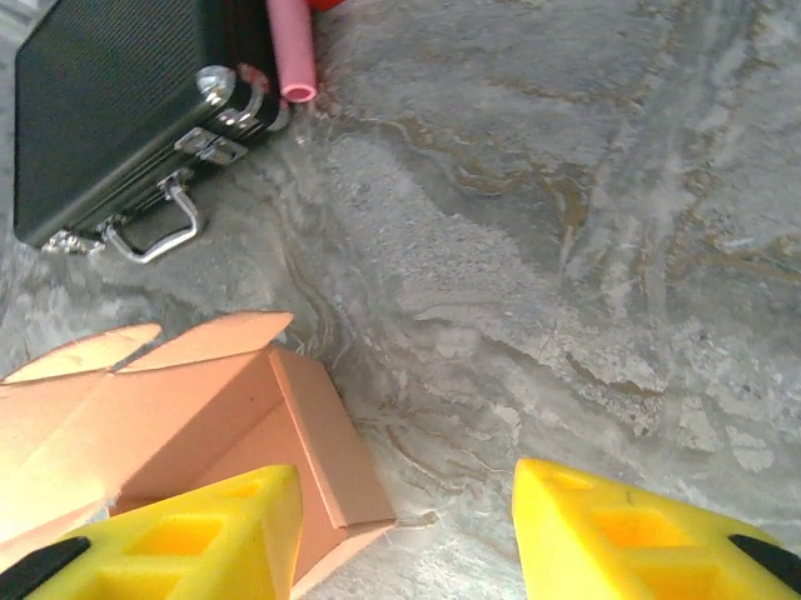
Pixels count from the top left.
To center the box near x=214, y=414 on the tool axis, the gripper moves 10.5 cm left and 10.2 cm down.
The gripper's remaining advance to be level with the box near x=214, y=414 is 15.0 cm.
